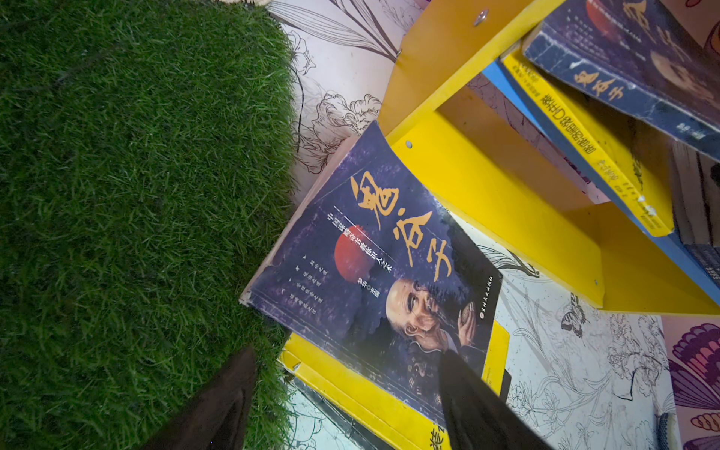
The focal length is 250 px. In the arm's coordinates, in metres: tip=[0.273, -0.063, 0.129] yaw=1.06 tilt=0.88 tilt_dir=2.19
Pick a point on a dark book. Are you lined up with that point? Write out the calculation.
Dark book: at (618, 49)
Where the gripper would land if lowered vertically: (281, 338)
Error right in the image ≈ 0.152 m
Error up in the image ≈ 0.157 m
Image right, in the arm's axes = (cos(yaw), sin(yaw)) = (cos(1.06), sin(1.06)) = (0.489, 0.872)
Image up, in the arm's axes = (-sin(yaw), cos(yaw)) = (-0.872, 0.489)
Move = error right × image right + error up × image up = 0.152 × (0.489, 0.872) + 0.157 × (-0.872, 0.489) = (-0.063, 0.209) m
Goal = tip + move = (0.273, -0.063) + (-0.063, 0.209) = (0.210, 0.146) m
Distance to move = √((-0.063)² + 0.209²) = 0.218 m
Lined up (within 0.02 m)? 0.218 ≥ 0.02, so no
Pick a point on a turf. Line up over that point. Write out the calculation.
Turf: at (146, 91)
Where the gripper would land if lowered vertically: (281, 338)
Error right in the image ≈ -0.103 m
Error up in the image ≈ 0.152 m
Image right, in the arm's axes = (cos(yaw), sin(yaw)) = (cos(1.06), sin(1.06)) = (0.489, 0.872)
Image up, in the arm's axes = (-sin(yaw), cos(yaw)) = (-0.872, 0.489)
Move = error right × image right + error up × image up = -0.103 × (0.489, 0.872) + 0.152 × (-0.872, 0.489) = (-0.183, -0.015) m
Goal = tip + move = (0.273, -0.063) + (-0.183, -0.015) = (0.090, -0.078) m
Distance to move = √((-0.183)² + (-0.015)²) = 0.184 m
Lined up already (within 0.02 m)? 0.184 ≥ 0.02, so no
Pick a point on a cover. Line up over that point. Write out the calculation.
Cover: at (378, 280)
Where the gripper would land if lowered vertically: (281, 338)
Error right in the image ≈ 0.068 m
Error up in the image ≈ 0.037 m
Image right, in the arm's axes = (cos(yaw), sin(yaw)) = (cos(1.06), sin(1.06)) = (0.489, 0.872)
Image up, in the arm's axes = (-sin(yaw), cos(yaw)) = (-0.872, 0.489)
Move = error right × image right + error up × image up = 0.068 × (0.489, 0.872) + 0.037 × (-0.872, 0.489) = (0.001, 0.077) m
Goal = tip + move = (0.273, -0.063) + (0.001, 0.077) = (0.274, 0.014) m
Distance to move = √(0.001² + 0.077²) = 0.077 m
Lined up already (within 0.02 m)? 0.077 ≥ 0.02, so no
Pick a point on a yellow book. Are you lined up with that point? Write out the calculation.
Yellow book: at (623, 149)
Where the gripper would land if lowered vertically: (281, 338)
Error right in the image ≈ 0.225 m
Error up in the image ≈ 0.128 m
Image right, in the arm's axes = (cos(yaw), sin(yaw)) = (cos(1.06), sin(1.06)) = (0.489, 0.872)
Image up, in the arm's axes = (-sin(yaw), cos(yaw)) = (-0.872, 0.489)
Move = error right × image right + error up × image up = 0.225 × (0.489, 0.872) + 0.128 × (-0.872, 0.489) = (-0.002, 0.259) m
Goal = tip + move = (0.273, -0.063) + (-0.002, 0.259) = (0.271, 0.196) m
Distance to move = √((-0.002)² + 0.259²) = 0.259 m
Lined up (within 0.02 m)? 0.259 ≥ 0.02, so no
